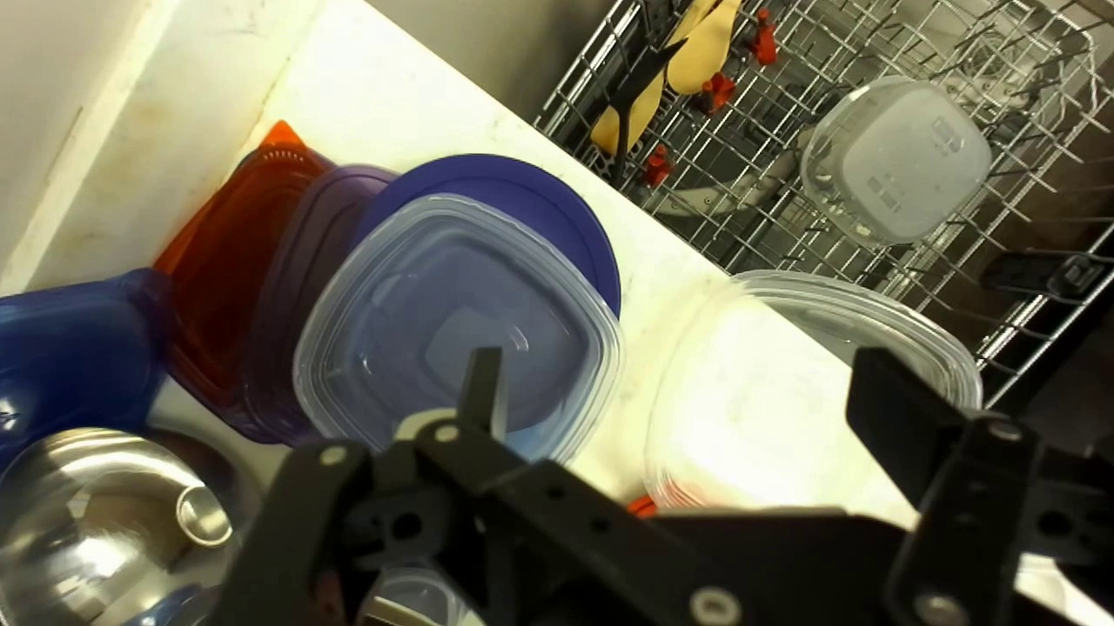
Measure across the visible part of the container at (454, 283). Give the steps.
Real size ≈ 20.4 cm
Opposite edges: (310, 316), (618, 335)
Size in pixels = √((618 - 310)² + (335 - 316)²) = 309 px
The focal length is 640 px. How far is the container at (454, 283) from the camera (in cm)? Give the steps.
Distance = focal length × real size / size in pixels = 640 × 20.4 / 309 = 42.3 cm
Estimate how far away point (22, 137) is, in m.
0.349
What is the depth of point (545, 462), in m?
0.099
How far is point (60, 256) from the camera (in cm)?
40.3
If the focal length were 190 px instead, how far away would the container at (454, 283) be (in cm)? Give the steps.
Distance = focal length × real size / size in pixels = 190 × 20.4 / 309 = 12.5 cm
